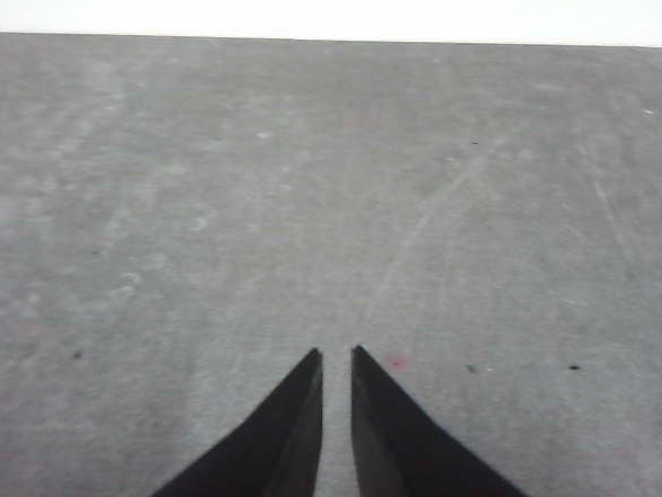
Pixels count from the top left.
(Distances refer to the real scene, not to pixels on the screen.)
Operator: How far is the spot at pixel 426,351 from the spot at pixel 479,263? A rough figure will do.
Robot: approx. 83mm
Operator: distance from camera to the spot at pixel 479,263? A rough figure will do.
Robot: approx. 320mm
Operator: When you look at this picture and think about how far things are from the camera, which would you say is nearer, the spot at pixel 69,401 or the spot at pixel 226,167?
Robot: the spot at pixel 69,401
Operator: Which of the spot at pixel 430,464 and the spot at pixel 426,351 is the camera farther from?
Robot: the spot at pixel 426,351
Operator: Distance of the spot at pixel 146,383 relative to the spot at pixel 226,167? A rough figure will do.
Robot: approx. 204mm
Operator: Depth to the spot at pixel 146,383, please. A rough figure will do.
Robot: approx. 245mm
